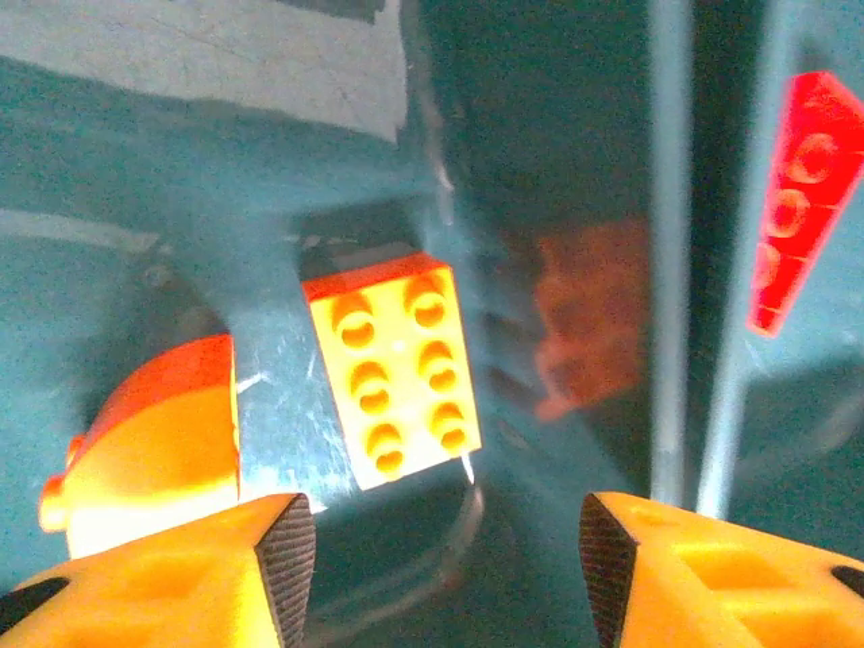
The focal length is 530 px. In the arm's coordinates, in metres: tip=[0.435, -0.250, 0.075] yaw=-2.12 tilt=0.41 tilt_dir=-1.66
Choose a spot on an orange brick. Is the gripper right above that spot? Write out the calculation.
Orange brick: at (393, 369)
Where the gripper would land: (395, 439)
Error right in the image ≈ 0.000 m
Error up in the image ≈ 0.017 m
Image right, in the arm's axes = (cos(yaw), sin(yaw)) = (cos(-2.12), sin(-2.12)) = (-0.522, -0.853)
Image up, in the arm's axes = (-sin(yaw), cos(yaw)) = (0.853, -0.522)
Move = error right * image right + error up * image up = 0.000 * (-0.522, -0.853) + 0.017 * (0.853, -0.522) = (0.015, -0.009) m
Goal = tip + move = (0.435, -0.250) + (0.015, -0.009) = (0.450, -0.259) m
Length of the move = sqrt(0.015^2 + (-0.009)^2) = 0.017 m
Lined up (within 0.02 m)? 0.017 < 0.02, so yes
